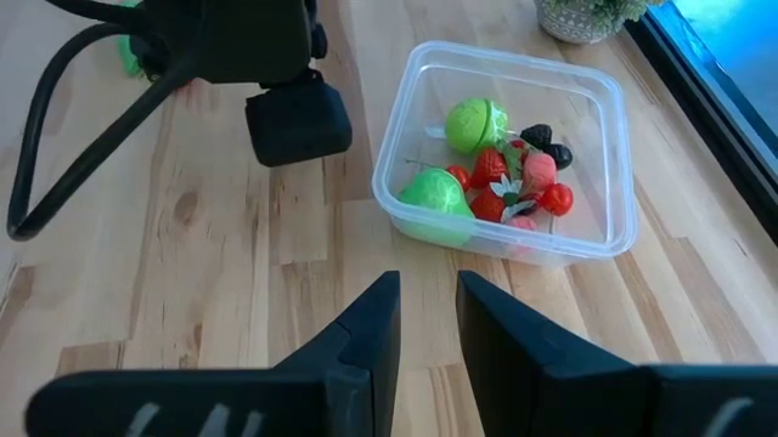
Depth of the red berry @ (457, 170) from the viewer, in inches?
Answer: About 12.4 in.
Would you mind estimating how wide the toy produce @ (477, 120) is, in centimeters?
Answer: About 5.0 cm.
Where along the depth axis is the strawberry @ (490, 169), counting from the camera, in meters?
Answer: About 0.312 m.
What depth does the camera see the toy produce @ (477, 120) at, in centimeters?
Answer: About 31.9 cm.
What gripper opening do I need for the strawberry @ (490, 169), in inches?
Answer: About 1.0 in.
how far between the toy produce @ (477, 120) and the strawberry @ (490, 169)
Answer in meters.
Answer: About 0.042 m.
